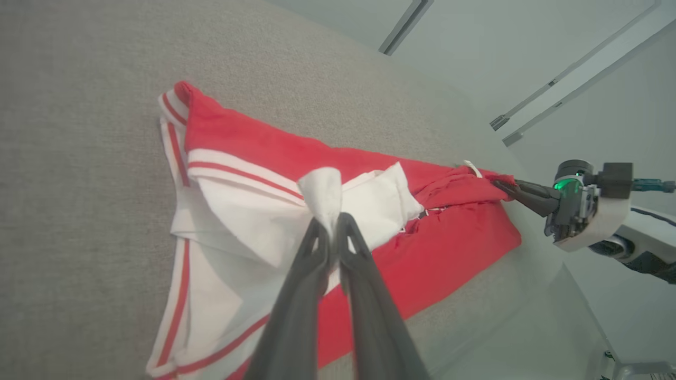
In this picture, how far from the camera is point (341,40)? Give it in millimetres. 382 mm
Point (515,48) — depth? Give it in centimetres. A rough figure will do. 97 cm
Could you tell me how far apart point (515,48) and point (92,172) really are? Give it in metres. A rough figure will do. 1.30 m
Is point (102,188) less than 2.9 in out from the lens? no
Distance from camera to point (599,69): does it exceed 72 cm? yes
